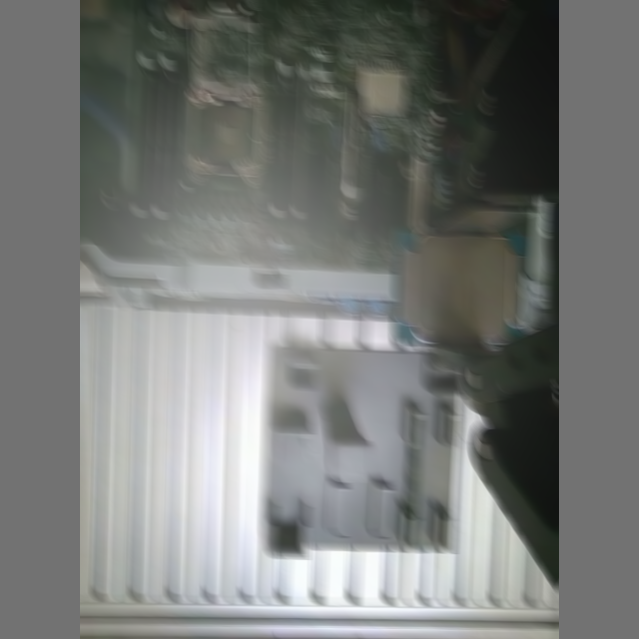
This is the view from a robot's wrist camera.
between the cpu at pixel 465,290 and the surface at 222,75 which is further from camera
surface at 222,75

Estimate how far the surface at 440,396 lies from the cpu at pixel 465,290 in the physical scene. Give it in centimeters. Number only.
26

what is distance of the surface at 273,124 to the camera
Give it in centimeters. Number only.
40

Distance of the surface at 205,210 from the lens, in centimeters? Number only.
40

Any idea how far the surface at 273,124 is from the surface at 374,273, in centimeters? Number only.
24

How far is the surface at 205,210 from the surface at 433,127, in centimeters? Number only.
25

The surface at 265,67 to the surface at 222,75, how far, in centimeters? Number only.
4

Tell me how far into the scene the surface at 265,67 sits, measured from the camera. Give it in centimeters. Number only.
40

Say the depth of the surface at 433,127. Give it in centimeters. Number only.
41

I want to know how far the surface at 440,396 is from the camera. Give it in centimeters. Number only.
39

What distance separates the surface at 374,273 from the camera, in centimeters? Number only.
26

